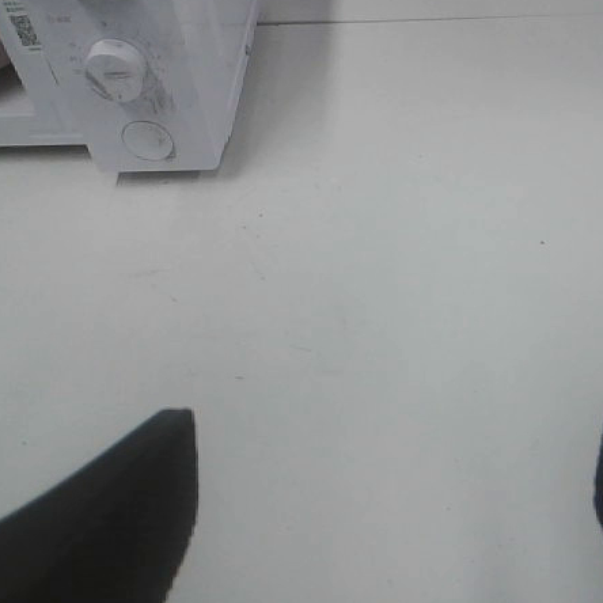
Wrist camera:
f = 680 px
> how much to move the arm left or right and up or down so it lines up with the microwave near column 128, row 68
A. left by 6.5 inches, up by 1.7 inches
B. right by 6.5 inches, up by 1.7 inches
C. right by 6.5 inches, down by 1.7 inches
D. left by 6.5 inches, down by 1.7 inches
A.
